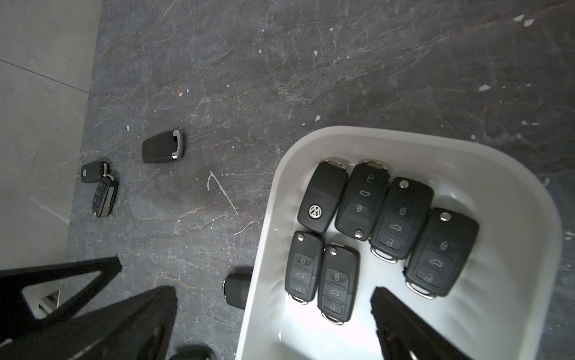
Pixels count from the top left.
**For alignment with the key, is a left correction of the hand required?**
yes

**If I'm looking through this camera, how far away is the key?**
about 0.232 metres

